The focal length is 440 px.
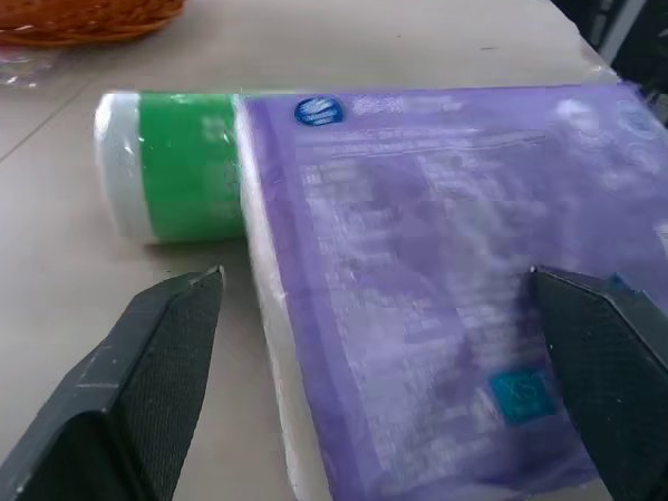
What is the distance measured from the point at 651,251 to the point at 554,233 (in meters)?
0.030

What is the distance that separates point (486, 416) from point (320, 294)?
0.043 m

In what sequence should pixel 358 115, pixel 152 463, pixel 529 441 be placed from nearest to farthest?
pixel 152 463
pixel 529 441
pixel 358 115

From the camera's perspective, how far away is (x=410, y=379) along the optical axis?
3.47 inches

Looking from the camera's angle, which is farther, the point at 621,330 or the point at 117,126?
the point at 117,126

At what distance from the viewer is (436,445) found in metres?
0.084

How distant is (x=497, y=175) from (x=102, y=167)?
0.129 meters

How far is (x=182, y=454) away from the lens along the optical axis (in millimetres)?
74

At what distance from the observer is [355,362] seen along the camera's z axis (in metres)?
0.088

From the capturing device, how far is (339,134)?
119 mm

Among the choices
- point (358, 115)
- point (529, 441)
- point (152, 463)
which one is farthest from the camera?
point (358, 115)

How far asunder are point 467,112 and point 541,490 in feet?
0.325

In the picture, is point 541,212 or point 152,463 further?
point 541,212

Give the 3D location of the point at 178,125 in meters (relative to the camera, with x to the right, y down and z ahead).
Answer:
(-0.055, -0.044, 0.154)

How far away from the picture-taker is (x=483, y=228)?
109 mm

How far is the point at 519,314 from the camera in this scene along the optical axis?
0.100m

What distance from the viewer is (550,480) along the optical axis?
0.287 feet

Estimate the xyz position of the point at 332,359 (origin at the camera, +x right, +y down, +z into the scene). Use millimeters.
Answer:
(0, 22, 88)

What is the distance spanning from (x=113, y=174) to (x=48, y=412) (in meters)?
0.113

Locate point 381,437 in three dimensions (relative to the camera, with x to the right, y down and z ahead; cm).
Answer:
(0.9, 3.6, 8.3)

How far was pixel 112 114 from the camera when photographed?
0.151 m

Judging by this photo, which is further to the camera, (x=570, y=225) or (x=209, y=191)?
(x=209, y=191)

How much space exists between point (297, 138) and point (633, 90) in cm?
11.9
